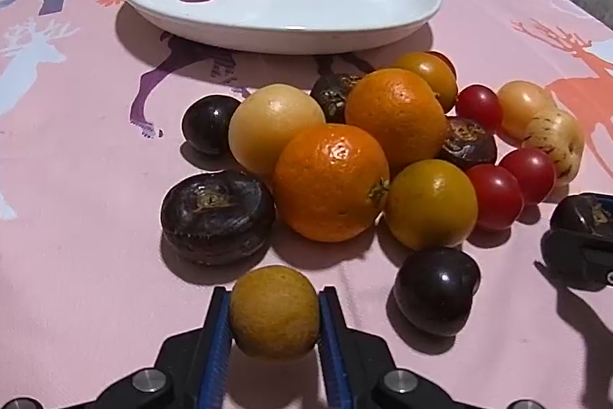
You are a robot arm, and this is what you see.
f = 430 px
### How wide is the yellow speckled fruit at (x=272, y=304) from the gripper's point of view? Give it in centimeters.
About 2.4 cm.

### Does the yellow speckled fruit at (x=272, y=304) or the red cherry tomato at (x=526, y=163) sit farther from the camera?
The red cherry tomato.

